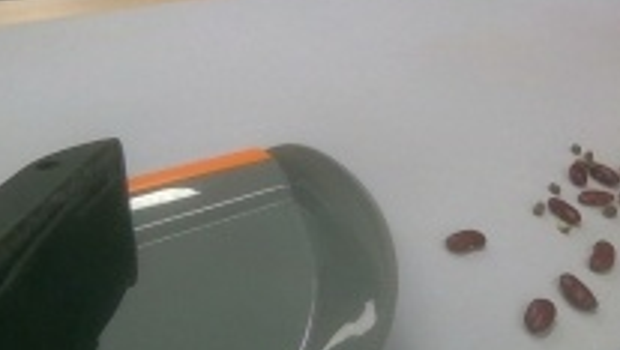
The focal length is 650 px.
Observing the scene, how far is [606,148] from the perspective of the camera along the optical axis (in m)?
0.31

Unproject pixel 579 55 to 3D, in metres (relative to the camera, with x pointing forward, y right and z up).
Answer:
(0.408, 0.177, 0.078)

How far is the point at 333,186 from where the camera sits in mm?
237

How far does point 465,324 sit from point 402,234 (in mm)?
48

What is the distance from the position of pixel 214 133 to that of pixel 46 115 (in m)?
0.08

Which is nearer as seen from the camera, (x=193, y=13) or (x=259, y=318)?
(x=259, y=318)

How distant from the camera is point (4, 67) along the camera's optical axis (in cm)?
34.2

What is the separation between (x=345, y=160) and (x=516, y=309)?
103 mm

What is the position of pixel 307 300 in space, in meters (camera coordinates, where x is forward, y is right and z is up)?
(0.217, 0.000, -0.041)

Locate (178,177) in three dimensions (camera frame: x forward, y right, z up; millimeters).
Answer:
(262, -51, -1)

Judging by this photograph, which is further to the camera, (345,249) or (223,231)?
(223,231)

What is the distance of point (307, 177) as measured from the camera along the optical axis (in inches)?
9.94

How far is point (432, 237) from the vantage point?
248 millimetres

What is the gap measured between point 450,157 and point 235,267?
12.1cm

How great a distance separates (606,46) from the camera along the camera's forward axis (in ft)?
1.39

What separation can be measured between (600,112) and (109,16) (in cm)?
29.8

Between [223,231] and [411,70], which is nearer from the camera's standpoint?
[223,231]

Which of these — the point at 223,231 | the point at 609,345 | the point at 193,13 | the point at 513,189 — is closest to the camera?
the point at 609,345

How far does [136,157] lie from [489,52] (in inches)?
9.24

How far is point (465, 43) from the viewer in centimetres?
41.4

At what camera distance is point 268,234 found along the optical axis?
241 mm

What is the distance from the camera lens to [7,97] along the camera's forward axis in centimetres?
31.8

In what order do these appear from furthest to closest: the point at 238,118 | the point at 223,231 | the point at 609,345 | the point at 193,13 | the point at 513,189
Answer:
the point at 193,13 → the point at 238,118 → the point at 513,189 → the point at 223,231 → the point at 609,345
